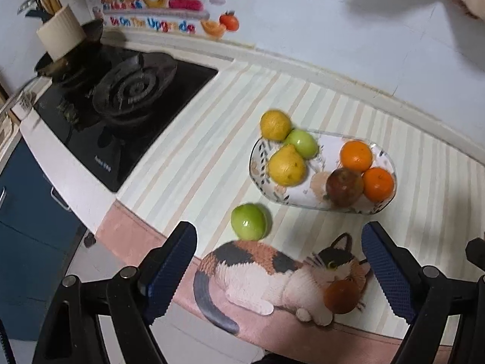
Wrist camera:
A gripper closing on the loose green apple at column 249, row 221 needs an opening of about 53 mm.
